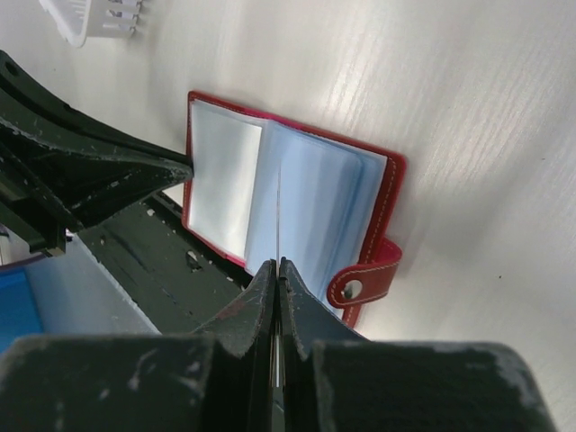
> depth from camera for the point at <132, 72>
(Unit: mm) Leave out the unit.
282
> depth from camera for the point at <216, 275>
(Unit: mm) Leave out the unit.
267
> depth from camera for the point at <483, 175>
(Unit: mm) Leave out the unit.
139
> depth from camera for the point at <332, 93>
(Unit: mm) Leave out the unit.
173
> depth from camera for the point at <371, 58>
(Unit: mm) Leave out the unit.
158
